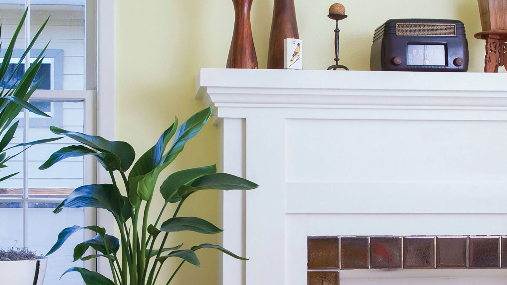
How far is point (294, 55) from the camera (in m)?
2.54
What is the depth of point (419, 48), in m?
2.58
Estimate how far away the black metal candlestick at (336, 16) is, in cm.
261.7
